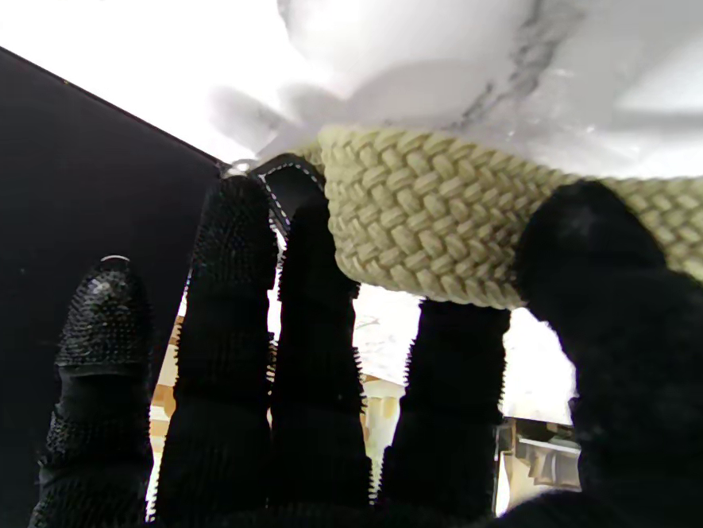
[request] Please report the distance between the lens and pixel column 149, row 87. Round it.
[reply] 0.12 m
[request] Please report the distance between the lens and pixel column 555, row 9. Round it.
[reply] 0.09 m
[request] Please report the distance between the lens and pixel column 492, row 52. Round it.
[reply] 0.10 m
[request] Please report the distance between the lens and pixel column 189, row 141. Round it.
[reply] 0.15 m
[request] Please report the distance between the lens and pixel column 144, row 130. Round it.
[reply] 0.14 m
[request] Please report the distance between the lens and pixel column 612, row 56. Round it.
[reply] 0.10 m
